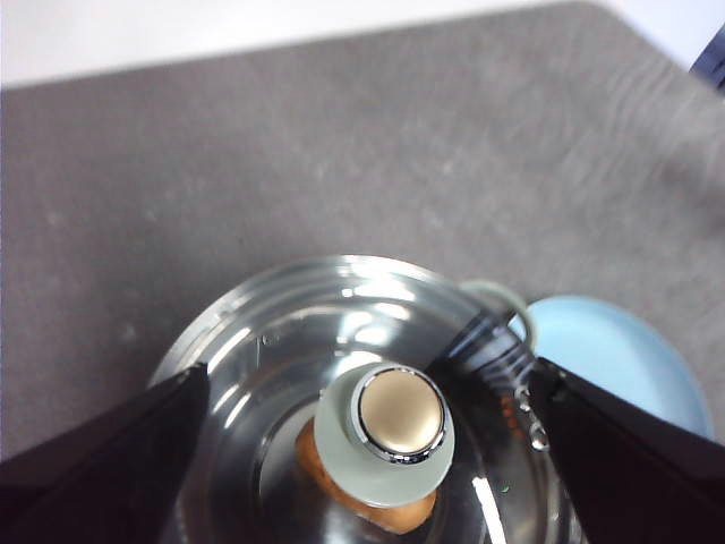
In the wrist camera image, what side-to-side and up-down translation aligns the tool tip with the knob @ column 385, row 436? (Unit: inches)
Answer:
Right 0.3 inches, down 3.1 inches.
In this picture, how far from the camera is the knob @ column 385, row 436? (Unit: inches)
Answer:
9.1 inches.
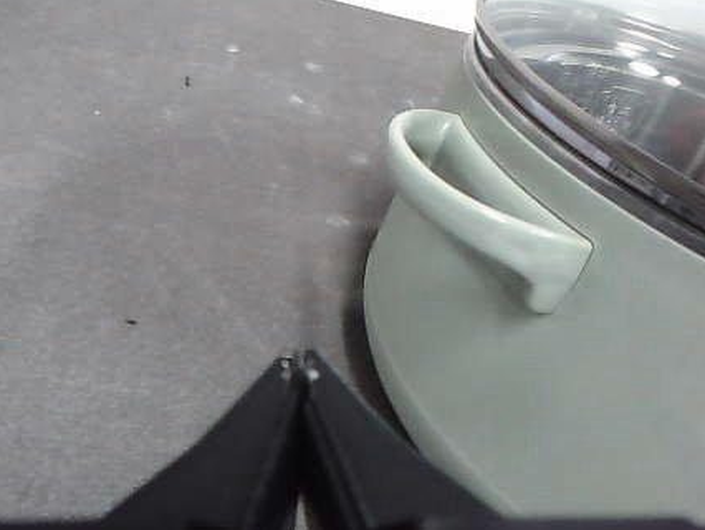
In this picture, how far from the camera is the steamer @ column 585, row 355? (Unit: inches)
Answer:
7.9 inches.
